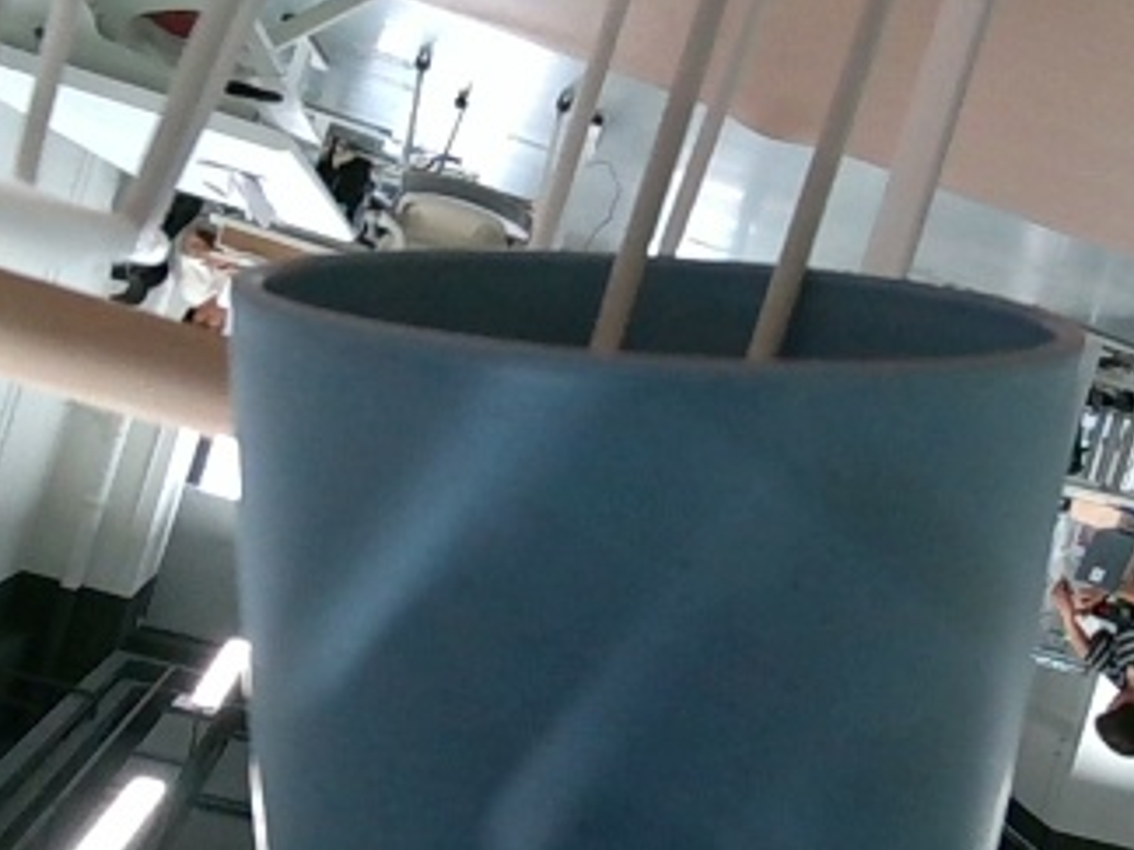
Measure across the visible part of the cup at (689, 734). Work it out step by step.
Actual span: about 6.6 cm
Edge pixels: (253, 734), (1013, 734)
Span in pixels = 1013 - 253 = 760 px
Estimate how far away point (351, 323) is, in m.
0.098
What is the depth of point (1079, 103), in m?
0.492
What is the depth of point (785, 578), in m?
0.098
